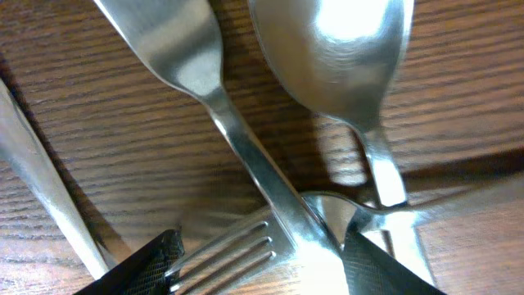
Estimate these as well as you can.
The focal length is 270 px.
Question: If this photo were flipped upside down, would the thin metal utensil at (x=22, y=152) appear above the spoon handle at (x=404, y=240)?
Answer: no

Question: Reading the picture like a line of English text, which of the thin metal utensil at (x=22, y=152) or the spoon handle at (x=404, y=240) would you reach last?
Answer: the spoon handle

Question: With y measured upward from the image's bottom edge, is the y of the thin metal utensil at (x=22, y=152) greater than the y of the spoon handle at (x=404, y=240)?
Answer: yes

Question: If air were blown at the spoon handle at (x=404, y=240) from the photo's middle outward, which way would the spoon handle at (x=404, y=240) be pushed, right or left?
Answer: right

